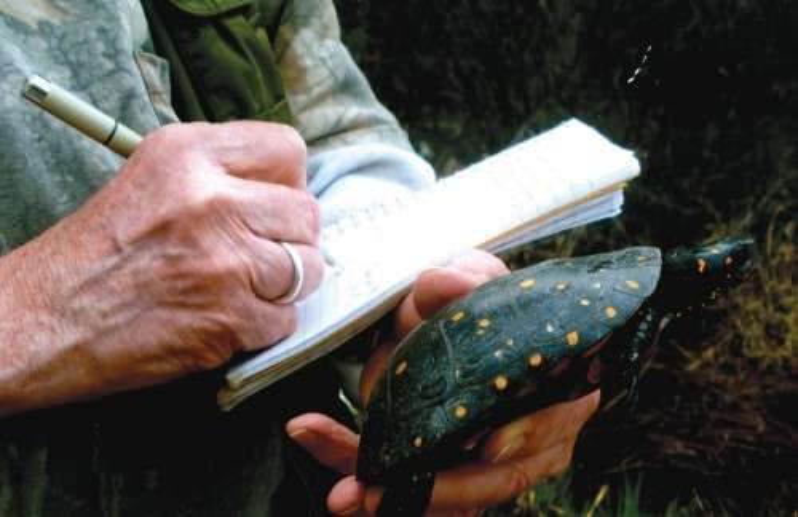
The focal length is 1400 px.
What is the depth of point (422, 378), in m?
0.461
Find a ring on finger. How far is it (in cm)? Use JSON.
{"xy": [297, 275], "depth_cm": 49.1}
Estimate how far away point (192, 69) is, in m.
0.572
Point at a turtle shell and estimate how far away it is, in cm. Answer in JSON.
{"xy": [495, 353], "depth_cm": 44.8}
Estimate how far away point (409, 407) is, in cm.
45.7
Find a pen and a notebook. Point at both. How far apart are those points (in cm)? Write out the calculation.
Pen: pixel (90, 120), depth: about 48.5 cm
Notebook: pixel (442, 232), depth: about 51.7 cm
Offset across the image: about 12.9 cm
Depth offset = 51.7 - 48.5 = 3.2 cm
Total distance = sqrt(offset across the image^2 + depth offset^2) = sqrt(12.9^2 + 3.2^2) = 13.3 cm
